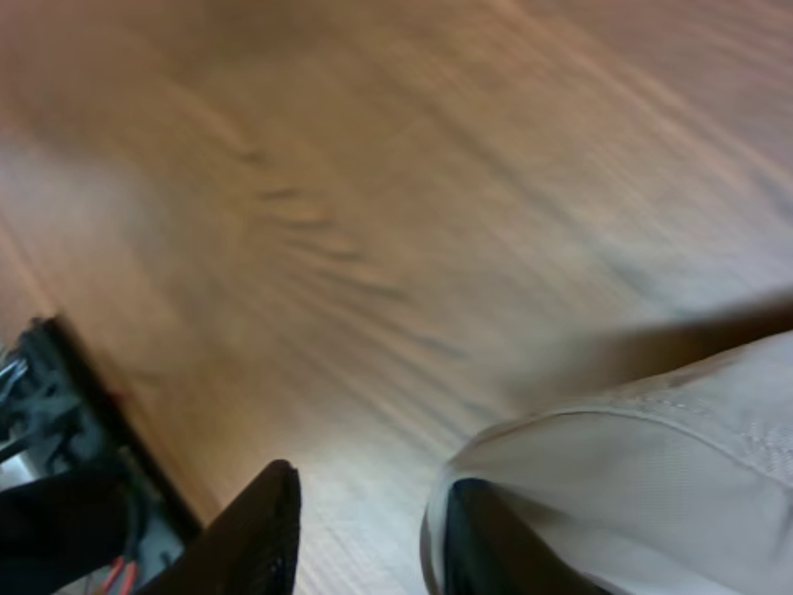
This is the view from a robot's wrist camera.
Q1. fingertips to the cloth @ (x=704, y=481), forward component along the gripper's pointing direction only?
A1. Around 4.4 inches forward.

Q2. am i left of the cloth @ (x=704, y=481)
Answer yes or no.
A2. Yes

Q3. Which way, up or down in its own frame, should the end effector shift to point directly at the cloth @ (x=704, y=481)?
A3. You'd move down.

